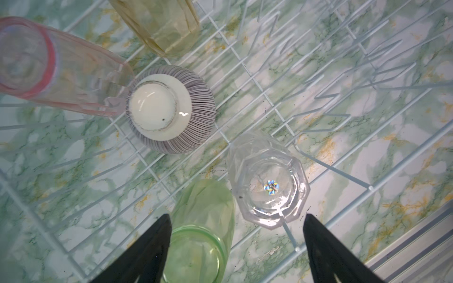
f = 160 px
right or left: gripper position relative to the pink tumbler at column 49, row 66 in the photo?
Right.

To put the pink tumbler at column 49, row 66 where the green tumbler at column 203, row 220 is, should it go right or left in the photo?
Right.

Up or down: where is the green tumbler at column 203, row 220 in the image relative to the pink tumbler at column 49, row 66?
Down.

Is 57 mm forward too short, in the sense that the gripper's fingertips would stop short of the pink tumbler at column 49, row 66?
Yes.

